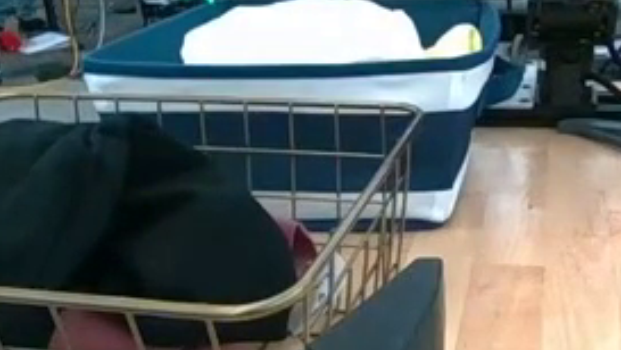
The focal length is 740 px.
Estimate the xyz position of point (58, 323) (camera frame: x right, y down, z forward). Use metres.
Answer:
(-0.097, 0.059, 0.322)

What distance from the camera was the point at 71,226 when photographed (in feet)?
1.084

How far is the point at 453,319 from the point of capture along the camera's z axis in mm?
435

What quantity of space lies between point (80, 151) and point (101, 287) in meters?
0.060

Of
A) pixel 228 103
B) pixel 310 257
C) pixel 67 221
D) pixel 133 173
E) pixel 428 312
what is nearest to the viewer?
pixel 428 312

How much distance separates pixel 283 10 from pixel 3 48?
4.867m

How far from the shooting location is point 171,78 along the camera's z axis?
1.713 feet

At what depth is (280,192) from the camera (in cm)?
55.5

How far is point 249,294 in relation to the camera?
356 millimetres

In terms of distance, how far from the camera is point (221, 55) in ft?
1.835

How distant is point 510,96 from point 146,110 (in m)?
0.390

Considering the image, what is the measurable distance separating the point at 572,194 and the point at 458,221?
0.337 ft

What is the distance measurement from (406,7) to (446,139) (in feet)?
0.888

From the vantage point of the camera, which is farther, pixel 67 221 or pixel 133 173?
pixel 133 173

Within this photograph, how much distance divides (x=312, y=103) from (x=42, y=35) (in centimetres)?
514.0

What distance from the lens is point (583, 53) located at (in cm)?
70.3

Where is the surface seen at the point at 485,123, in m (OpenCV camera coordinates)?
(0.182, -0.053, 0.750)

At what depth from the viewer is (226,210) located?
37.5 centimetres

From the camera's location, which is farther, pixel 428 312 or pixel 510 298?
pixel 510 298

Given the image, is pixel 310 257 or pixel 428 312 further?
pixel 310 257

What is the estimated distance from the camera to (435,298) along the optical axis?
90 millimetres

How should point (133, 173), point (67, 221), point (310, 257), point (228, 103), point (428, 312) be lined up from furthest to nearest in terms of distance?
point (228, 103), point (310, 257), point (133, 173), point (67, 221), point (428, 312)

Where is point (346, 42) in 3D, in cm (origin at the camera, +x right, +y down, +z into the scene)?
(2.9, -10.0, 55.9)
